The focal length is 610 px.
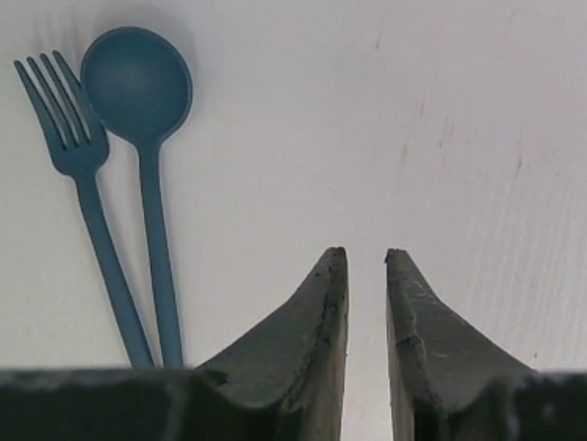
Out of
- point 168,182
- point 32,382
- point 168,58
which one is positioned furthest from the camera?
point 168,182

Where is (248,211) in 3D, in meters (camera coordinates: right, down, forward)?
(-0.018, -0.004, 0.258)

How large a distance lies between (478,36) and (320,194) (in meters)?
0.094

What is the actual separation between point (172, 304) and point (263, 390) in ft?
0.645

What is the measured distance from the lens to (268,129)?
0.832 ft

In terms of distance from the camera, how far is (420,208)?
25.3 cm

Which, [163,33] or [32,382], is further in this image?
[163,33]

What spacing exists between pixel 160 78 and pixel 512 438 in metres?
0.226

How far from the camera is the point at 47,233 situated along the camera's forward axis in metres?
0.264

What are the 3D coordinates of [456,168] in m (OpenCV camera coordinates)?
(0.069, -0.022, 0.250)

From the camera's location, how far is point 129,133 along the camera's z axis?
0.247 metres

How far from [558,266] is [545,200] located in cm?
2.9

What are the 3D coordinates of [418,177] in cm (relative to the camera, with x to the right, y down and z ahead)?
(5.3, -1.8, 25.2)

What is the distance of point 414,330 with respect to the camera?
0.092 metres

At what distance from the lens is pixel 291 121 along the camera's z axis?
0.253 metres

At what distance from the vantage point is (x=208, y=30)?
0.251 m

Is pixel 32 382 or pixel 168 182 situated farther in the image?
pixel 168 182

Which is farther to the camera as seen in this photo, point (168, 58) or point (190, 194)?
point (190, 194)

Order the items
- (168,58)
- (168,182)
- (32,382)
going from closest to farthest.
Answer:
(32,382) → (168,58) → (168,182)

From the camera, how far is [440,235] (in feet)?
0.833

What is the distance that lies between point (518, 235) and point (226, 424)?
0.758 ft

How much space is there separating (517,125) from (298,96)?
0.093m

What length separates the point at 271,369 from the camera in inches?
3.14
